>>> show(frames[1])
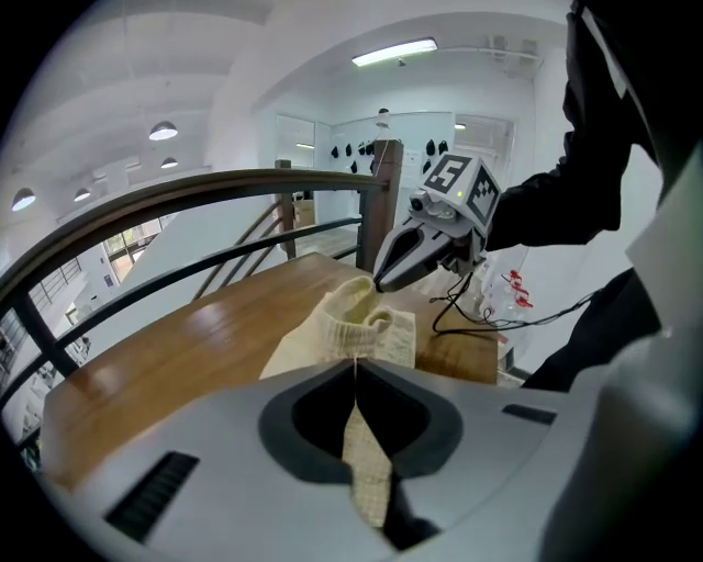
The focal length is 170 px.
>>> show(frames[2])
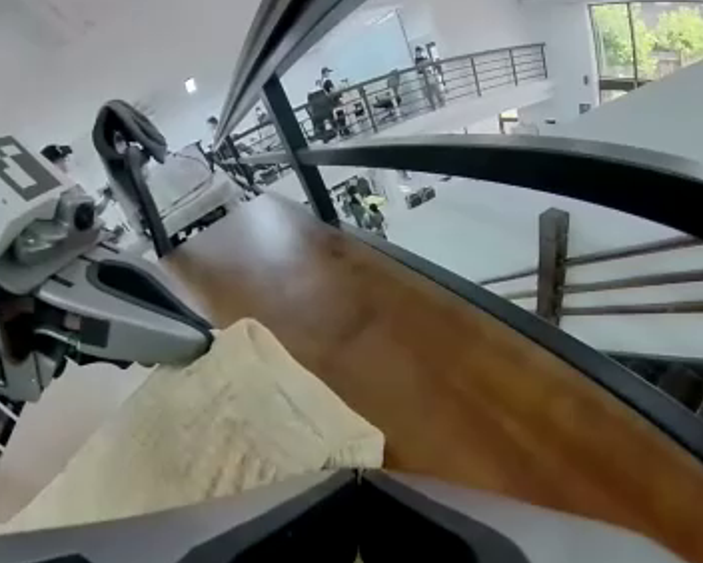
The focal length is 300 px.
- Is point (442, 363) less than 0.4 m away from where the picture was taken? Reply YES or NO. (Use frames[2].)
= YES
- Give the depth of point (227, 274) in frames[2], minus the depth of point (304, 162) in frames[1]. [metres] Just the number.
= -2.487
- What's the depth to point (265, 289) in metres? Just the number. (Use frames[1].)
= 0.389
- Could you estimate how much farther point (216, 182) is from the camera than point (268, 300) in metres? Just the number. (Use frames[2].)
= 1.082
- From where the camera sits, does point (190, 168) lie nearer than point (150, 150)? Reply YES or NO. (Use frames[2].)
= NO
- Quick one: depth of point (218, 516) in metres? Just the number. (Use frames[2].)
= 0.062
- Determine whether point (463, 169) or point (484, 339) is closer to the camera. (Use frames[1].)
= point (463, 169)
